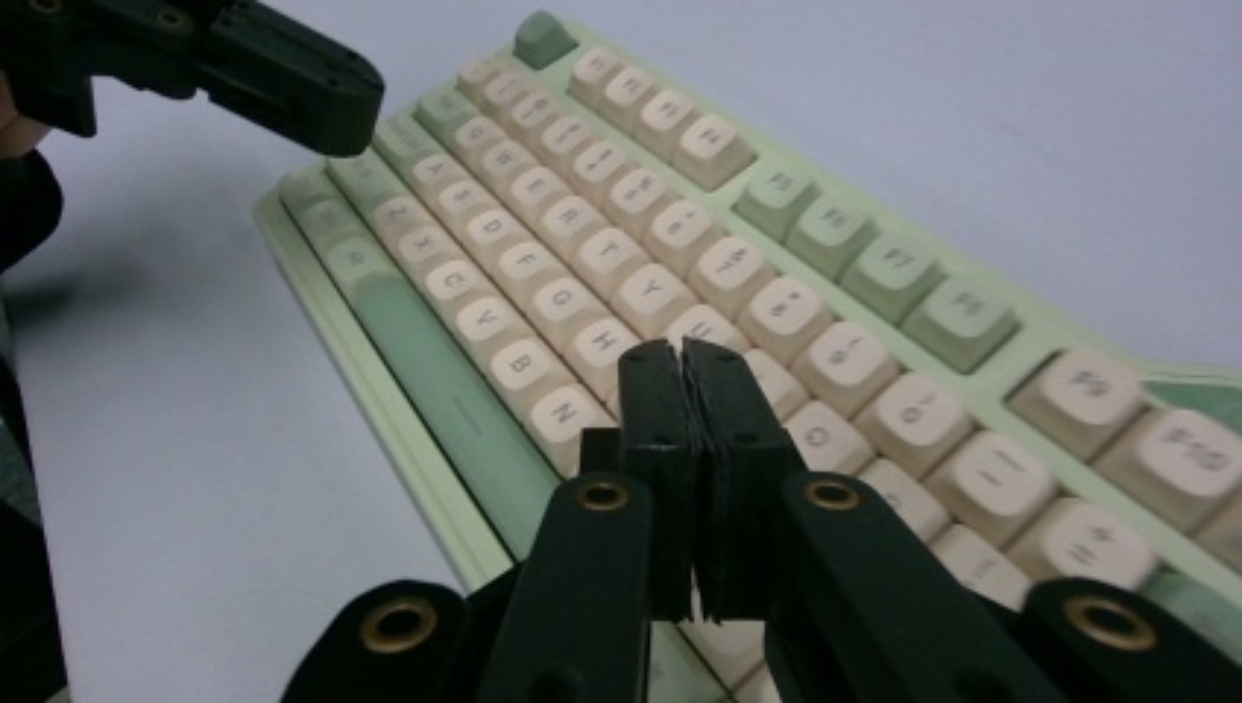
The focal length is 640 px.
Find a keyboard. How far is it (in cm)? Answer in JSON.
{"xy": [566, 218], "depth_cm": 18.4}
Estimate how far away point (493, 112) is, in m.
0.221
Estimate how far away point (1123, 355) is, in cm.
13.6
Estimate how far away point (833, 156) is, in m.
0.228
